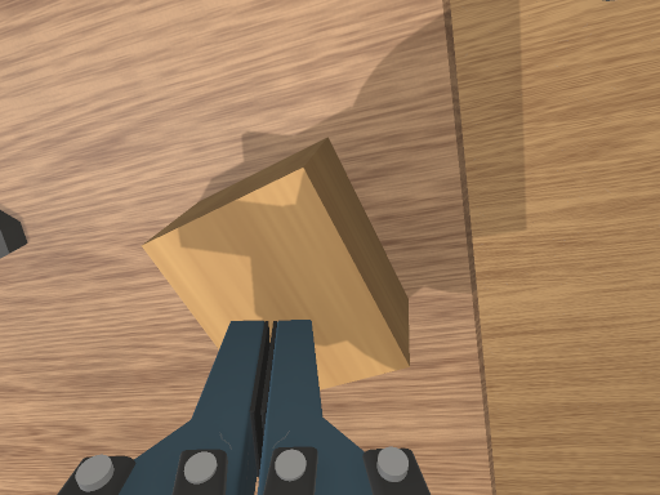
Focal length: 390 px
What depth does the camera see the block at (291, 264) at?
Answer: ~3.9 inches.
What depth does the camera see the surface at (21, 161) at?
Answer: ~5.4 inches.
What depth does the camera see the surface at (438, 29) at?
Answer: ~3.9 inches.
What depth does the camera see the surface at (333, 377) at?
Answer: ~4.5 inches.
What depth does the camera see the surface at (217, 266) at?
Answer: ~4.0 inches.
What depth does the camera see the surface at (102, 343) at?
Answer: ~6.8 inches.
